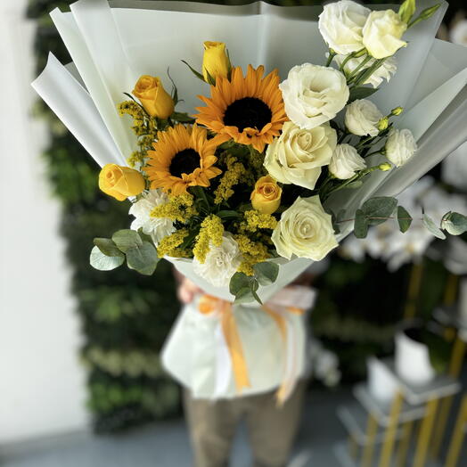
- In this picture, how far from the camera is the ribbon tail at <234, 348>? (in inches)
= 49.9
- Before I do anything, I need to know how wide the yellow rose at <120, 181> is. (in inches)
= 1.7
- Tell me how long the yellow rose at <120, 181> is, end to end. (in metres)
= 0.062
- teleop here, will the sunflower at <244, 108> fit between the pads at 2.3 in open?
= No
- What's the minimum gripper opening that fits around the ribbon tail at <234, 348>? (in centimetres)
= 2.3
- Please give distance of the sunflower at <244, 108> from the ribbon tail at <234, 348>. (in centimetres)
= 49.6
